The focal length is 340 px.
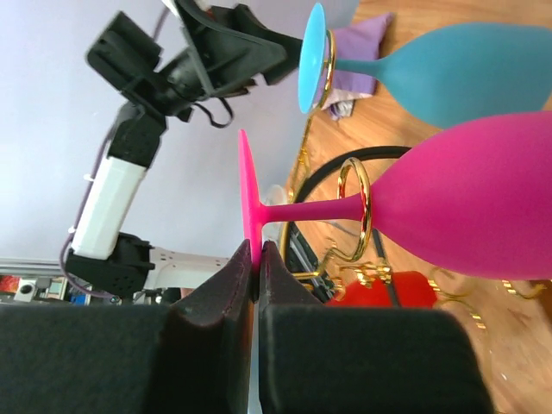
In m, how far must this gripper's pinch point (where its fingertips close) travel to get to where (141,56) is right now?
0.331

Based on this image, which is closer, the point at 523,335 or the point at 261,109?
the point at 523,335

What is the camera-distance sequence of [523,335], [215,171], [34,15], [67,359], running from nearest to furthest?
[67,359]
[523,335]
[34,15]
[215,171]

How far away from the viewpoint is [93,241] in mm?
489

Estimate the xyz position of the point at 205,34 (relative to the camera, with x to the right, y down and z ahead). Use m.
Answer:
(-0.067, -0.167, 0.328)

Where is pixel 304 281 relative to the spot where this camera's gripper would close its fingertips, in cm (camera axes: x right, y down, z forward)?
(7.6, 15.0, 59.2)

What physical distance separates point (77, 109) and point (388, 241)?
68.1cm

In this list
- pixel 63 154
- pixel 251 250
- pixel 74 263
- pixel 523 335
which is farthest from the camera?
pixel 63 154

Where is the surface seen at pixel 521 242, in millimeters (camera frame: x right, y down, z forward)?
(92, 14, 124)

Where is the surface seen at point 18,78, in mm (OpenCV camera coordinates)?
(-499, -248, 650)

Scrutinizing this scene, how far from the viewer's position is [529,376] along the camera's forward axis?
0.351 meters

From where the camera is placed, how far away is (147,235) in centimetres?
93.2

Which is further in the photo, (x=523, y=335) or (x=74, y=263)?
(x=74, y=263)

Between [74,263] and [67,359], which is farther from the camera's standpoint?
[74,263]

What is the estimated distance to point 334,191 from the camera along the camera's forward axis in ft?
2.295

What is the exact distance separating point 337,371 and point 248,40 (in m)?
0.333

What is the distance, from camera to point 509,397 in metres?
0.365

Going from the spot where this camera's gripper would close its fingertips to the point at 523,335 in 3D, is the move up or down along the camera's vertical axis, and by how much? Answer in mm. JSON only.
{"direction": "down", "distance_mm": 122}

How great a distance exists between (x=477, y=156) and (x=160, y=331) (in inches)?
5.34

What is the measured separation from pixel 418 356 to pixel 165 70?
0.432m

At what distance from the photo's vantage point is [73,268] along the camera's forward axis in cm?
49.1

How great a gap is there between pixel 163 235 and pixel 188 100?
611mm

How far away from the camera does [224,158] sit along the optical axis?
878 millimetres

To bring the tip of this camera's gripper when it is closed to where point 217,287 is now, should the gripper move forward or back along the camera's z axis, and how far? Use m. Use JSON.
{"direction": "back", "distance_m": 0.058}

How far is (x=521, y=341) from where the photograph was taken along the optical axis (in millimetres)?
361

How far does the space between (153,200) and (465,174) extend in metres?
0.846

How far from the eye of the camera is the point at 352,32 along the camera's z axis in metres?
0.648
